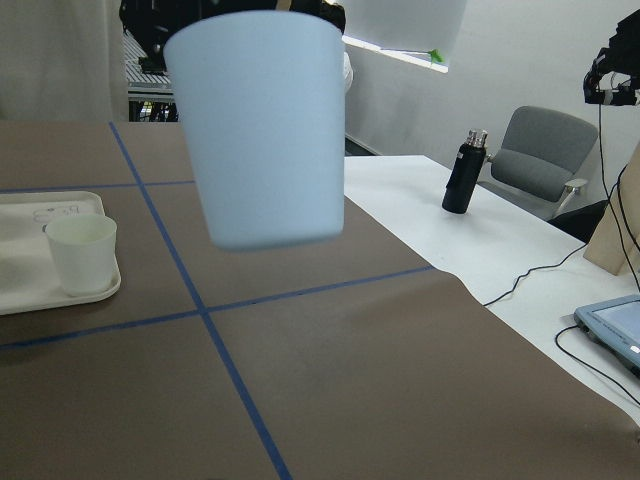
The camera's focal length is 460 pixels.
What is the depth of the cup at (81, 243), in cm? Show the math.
True size ≈ 10.0 cm
Opposite edges: (81, 214), (81, 295)
Size in the image = 295 - 214 = 81 px
Distance from the camera = focal length · true size / size in the image = 460 · 10.0 / 81 = 56.8 cm
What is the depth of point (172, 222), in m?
0.772
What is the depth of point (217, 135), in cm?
19.2
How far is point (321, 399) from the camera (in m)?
0.491
